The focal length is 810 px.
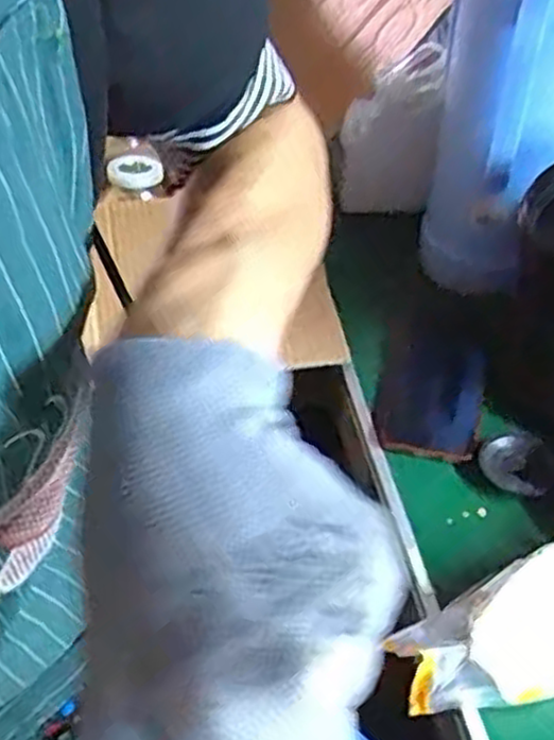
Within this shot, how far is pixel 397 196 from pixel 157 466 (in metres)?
0.690

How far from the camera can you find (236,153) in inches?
13.14

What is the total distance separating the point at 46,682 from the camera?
354 mm

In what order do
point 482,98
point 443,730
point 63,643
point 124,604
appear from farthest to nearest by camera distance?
point 482,98 > point 443,730 > point 63,643 > point 124,604

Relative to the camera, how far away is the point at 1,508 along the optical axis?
279mm

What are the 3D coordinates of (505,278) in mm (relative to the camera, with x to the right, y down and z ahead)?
(207, -82, 745)

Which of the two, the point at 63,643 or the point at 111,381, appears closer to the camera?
the point at 111,381

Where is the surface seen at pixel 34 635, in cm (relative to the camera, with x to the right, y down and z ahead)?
(-10.4, 11.4, 33.8)

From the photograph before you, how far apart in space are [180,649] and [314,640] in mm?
34

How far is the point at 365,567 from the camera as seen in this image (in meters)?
0.203

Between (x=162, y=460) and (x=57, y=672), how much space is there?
0.627ft

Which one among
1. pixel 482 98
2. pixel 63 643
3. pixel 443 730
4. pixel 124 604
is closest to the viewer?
pixel 124 604

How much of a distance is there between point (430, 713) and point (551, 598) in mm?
105

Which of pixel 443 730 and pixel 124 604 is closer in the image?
pixel 124 604

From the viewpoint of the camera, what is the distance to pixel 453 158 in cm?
76.0

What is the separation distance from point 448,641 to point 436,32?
55.0 centimetres

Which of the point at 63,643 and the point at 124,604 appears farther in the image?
the point at 63,643

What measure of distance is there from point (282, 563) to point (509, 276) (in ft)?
1.942

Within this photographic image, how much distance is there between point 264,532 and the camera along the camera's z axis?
8.08 inches

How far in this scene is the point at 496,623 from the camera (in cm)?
49.0

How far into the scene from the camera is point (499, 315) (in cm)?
77.5

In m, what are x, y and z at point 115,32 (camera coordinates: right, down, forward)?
(-0.051, -0.106, 0.259)

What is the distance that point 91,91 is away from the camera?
26.8cm
